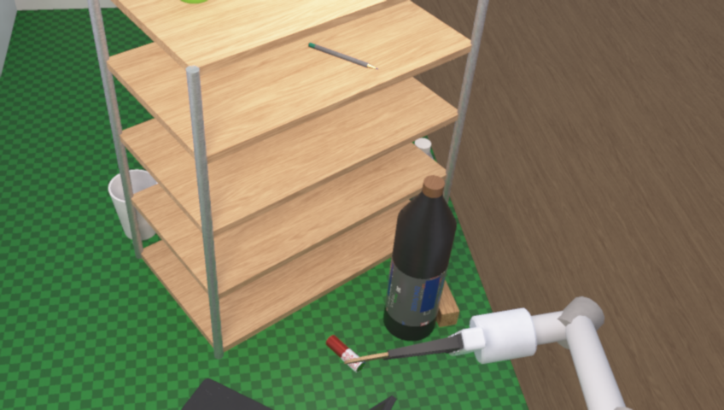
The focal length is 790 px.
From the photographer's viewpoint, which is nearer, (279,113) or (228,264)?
(279,113)

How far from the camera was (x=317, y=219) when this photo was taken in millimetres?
1274

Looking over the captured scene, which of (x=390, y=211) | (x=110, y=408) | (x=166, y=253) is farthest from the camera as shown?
(x=390, y=211)

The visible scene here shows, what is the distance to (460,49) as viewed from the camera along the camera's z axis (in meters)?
1.184

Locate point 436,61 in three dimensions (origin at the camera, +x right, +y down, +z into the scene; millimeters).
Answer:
(110, -210, 1162)

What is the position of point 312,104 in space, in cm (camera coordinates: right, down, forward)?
(-6.6, -13.4, 106.0)

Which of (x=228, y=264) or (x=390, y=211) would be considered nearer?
(x=228, y=264)

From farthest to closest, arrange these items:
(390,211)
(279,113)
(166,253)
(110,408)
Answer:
(390,211)
(166,253)
(110,408)
(279,113)

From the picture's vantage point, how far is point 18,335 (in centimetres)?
124.6

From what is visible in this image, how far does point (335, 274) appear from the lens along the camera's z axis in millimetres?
1366

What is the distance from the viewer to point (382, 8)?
1017 mm

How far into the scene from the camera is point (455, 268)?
1413mm

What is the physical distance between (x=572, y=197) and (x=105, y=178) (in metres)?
1.620

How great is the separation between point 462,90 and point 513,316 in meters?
0.374

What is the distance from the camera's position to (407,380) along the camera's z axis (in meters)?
1.236

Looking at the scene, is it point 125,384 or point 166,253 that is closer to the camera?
point 125,384

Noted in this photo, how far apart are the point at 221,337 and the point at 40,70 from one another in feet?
2.914

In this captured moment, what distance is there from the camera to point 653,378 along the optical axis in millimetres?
2117

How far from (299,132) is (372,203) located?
0.181 m

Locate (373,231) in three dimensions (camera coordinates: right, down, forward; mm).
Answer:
(21, 48, 1449)

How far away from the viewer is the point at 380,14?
1.239 meters

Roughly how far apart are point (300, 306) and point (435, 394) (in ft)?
0.877

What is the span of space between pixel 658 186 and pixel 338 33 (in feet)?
6.021
